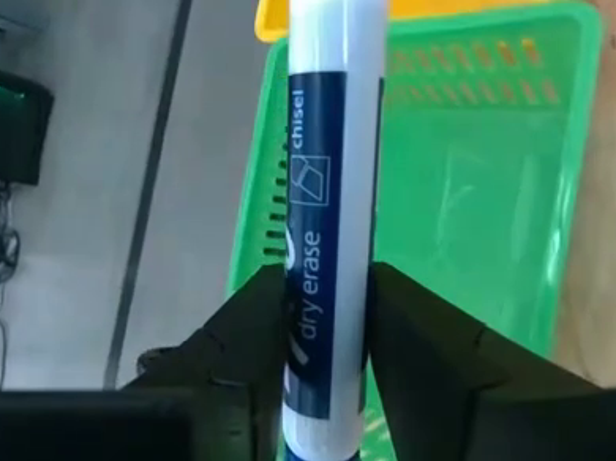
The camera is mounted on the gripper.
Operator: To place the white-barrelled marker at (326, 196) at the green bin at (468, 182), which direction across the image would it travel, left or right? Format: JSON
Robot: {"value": "right"}
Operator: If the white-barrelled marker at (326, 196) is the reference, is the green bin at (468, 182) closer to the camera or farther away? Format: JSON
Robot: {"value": "farther"}
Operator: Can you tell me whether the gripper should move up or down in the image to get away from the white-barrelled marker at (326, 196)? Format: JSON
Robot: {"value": "down"}
